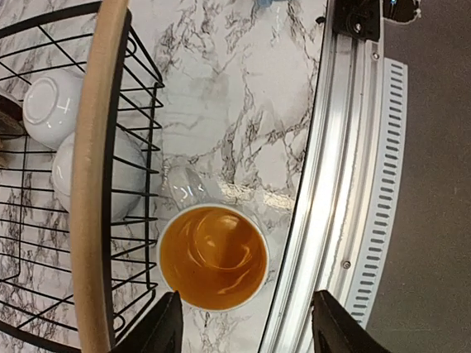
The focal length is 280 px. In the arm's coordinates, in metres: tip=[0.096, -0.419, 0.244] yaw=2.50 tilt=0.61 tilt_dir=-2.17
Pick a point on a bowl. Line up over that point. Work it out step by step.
Bowl: at (50, 107)
Spot straight below the gripper: (252, 247)
Error right in the picture ≈ -0.235 m
Error up in the picture ≈ 0.152 m
Picture right, in the arm's axes = (cos(yaw), sin(yaw)) = (cos(2.50), sin(2.50)) = (-0.801, 0.598)
Picture up, in the arm's axes = (-sin(yaw), cos(yaw)) = (-0.598, -0.801)
Move = error right × picture right + error up × picture up = -0.235 × (-0.801, 0.598) + 0.152 × (-0.598, -0.801) = (0.097, -0.262) m
New position = tip + move = (0.096, -0.419) + (0.097, -0.262) = (0.193, -0.681) m
Length of the move = √(0.097² + (-0.262)²) = 0.279 m
Lined up already (within 0.02 m)? 0.279 ≥ 0.02, so no
